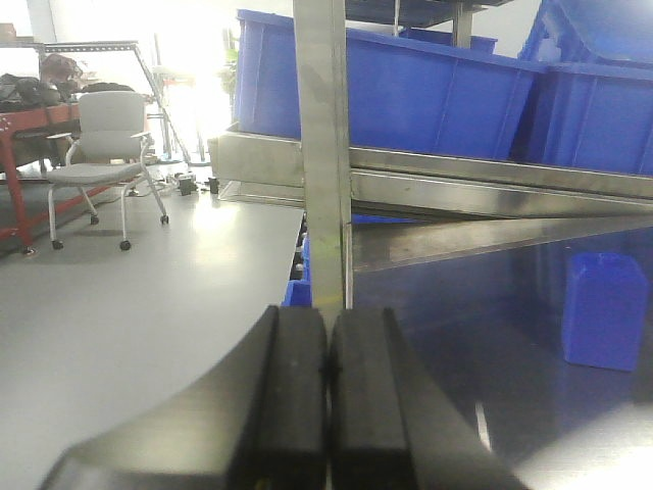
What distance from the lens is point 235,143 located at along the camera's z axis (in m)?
0.723

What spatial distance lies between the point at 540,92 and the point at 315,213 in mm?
415

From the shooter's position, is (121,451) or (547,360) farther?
(547,360)

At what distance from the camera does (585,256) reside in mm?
372

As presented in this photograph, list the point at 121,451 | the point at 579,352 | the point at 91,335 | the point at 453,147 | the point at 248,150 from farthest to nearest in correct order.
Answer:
the point at 91,335, the point at 453,147, the point at 248,150, the point at 579,352, the point at 121,451

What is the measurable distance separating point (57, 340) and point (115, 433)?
2.028 meters

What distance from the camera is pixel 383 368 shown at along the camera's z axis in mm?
90

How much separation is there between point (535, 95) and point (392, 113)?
230 mm

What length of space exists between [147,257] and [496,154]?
7.007 feet

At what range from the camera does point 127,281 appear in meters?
2.313

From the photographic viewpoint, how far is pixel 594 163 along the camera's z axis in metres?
0.758

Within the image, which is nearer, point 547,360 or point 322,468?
point 322,468

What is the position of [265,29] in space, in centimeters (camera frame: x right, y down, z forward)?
(-6.8, -27.2, 70.9)

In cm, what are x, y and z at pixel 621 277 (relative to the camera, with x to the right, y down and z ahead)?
(20.8, 3.7, 34.4)

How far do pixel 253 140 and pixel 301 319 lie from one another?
0.632 m

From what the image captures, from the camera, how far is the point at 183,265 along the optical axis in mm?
2447

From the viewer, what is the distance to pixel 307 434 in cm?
7.7

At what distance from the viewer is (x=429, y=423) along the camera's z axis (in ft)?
0.247

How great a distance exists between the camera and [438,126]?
31.10 inches

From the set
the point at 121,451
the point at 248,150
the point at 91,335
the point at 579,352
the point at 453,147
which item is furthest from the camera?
the point at 91,335

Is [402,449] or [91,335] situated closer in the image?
[402,449]

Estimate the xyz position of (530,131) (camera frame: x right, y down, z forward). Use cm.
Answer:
(35.2, -15.0, 82.6)

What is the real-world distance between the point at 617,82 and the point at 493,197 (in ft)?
0.796
